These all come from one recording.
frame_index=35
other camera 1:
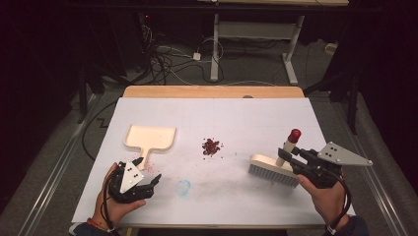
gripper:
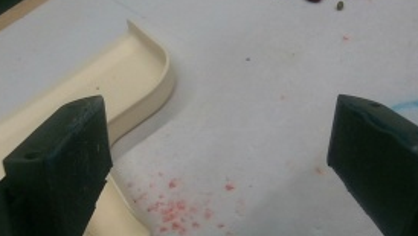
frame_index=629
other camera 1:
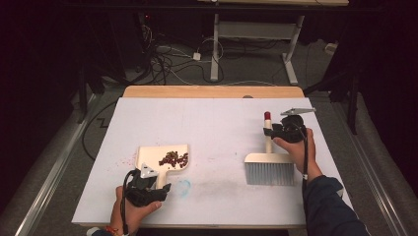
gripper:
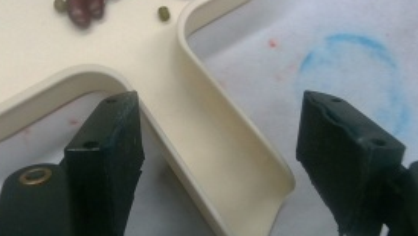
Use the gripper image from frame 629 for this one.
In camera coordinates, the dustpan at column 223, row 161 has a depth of 116 millimeters.
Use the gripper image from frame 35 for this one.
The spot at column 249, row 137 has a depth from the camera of 186 millimeters.
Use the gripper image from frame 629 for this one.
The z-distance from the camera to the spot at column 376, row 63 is 136 millimeters.
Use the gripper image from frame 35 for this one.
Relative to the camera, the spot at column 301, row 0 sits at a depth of 254 millimeters.
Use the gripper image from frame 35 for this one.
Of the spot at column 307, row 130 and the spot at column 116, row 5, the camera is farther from the spot at column 116, row 5.
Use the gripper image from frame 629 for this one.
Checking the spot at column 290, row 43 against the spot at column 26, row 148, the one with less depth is the spot at column 26, row 148.
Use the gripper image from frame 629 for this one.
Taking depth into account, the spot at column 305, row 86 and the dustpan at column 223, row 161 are 45 millimeters apart.
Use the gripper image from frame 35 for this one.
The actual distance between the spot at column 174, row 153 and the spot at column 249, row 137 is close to 44 millimeters.
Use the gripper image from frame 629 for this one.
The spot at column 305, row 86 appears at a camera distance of 129 millimeters.
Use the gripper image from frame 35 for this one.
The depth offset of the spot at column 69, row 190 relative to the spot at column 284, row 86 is -128 millimeters.
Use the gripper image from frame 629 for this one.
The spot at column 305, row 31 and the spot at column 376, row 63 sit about 31 millimeters from each other.
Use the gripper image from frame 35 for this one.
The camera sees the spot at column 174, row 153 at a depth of 193 millimeters.
